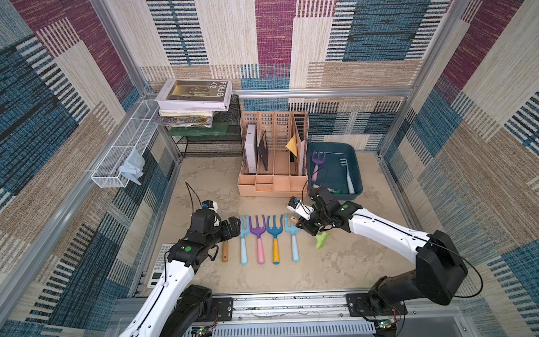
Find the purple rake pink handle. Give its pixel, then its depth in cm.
(259, 231), 93.3 cm
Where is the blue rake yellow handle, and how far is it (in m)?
(275, 231), 0.936 m
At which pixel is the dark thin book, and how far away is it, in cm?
(263, 146), 113.0 cm
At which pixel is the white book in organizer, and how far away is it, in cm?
(251, 143), 98.6 cm
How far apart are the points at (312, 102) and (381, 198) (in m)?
0.579
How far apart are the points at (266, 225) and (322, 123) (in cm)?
61.0
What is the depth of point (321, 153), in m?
1.232
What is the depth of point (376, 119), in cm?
111.2
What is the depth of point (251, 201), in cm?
104.7
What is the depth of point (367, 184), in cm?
109.8
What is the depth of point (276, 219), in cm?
97.8
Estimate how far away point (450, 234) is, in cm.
80.2
